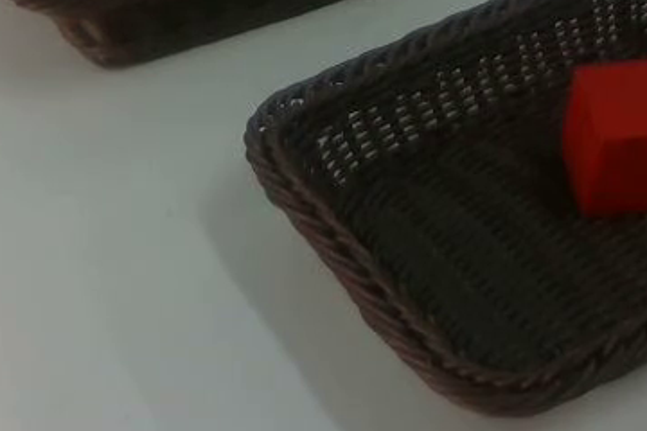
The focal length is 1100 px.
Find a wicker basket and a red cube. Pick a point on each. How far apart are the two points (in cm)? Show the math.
Wicker basket: at (414, 164), depth: about 53.0 cm
Red cube: at (638, 123), depth: about 47.3 cm
Difference across the image: about 9.3 cm
Depth difference = 53.0 - 47.3 = 5.7 cm
Straight-line distance = sqrt(difference across the image^2 + depth difference^2) = sqrt(9.3^2 + 5.7^2) = 10.9 cm
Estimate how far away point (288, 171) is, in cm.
46.0
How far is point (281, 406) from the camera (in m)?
0.461
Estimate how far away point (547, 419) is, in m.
0.453
